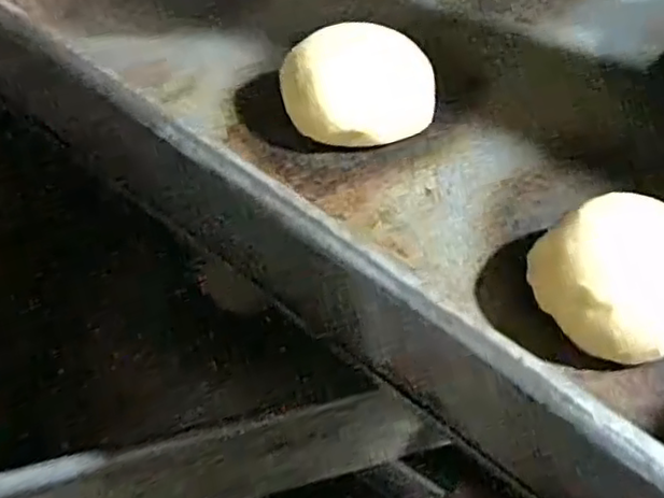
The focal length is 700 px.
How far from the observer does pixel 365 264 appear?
13.2 cm

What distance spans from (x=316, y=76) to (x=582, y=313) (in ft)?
0.39

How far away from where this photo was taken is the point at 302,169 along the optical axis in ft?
0.81

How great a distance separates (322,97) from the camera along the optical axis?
0.24 m

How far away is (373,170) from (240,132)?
0.05m

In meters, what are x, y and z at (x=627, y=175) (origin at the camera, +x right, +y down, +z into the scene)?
(0.102, -0.024, 0.226)

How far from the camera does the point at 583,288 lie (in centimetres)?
17.7

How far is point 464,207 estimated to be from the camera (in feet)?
0.75

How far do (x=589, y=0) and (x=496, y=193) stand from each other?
127mm

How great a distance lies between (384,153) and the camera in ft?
0.82

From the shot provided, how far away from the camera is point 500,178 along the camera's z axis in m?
0.23

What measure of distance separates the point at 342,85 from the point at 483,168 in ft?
0.19

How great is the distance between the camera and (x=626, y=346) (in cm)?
17.9

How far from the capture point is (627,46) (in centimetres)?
27.0

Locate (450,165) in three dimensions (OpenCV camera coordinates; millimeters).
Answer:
(42, -29, 240)

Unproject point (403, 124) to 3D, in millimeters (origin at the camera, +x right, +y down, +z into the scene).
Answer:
(26, -45, 248)

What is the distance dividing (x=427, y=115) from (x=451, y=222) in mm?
47
